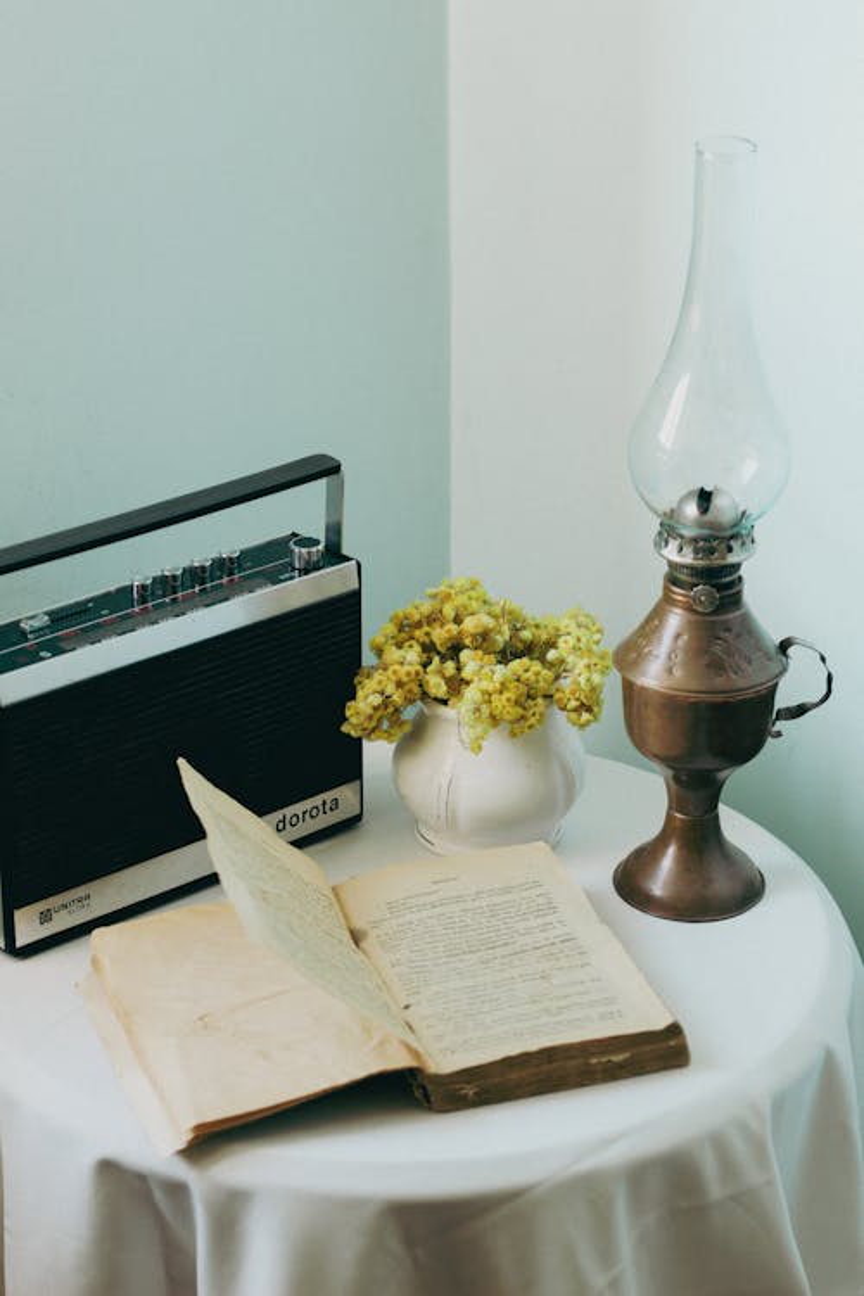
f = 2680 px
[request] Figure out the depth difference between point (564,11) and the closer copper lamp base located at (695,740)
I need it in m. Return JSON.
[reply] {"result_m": 0.30}
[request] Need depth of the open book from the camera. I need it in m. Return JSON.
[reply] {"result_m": 1.25}
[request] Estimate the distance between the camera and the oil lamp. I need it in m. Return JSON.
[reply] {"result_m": 1.34}
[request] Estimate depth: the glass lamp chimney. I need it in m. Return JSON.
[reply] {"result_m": 1.34}
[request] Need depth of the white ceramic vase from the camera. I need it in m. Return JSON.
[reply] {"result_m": 1.42}
